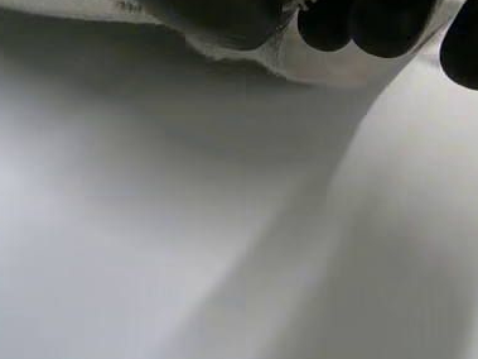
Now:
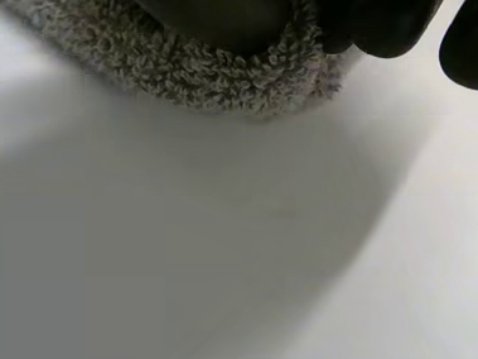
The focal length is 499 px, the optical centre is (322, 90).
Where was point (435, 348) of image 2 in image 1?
[372, 164]
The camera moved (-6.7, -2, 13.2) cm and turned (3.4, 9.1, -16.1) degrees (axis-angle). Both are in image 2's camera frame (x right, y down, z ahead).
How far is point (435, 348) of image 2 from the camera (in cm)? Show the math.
In image 1: (372, 164)
Lens distortion: small
With the camera's turn undone = (372, 164) rotated by (-3.4, -9.1, 16.1) degrees = (267, 194)
Disparity in x = 267 - 435 = -168 px
Pixels from centre = 267 - 322 = -55 px
Depth = (focal length * move right - pixels from centre * move ahead) / disparity = (499 * (-6.7) - (-55) * 13.2) / (-168) = (-3343.3 - (-726)) / (-168) = -2617.3 / (-168) = 15.6 cm
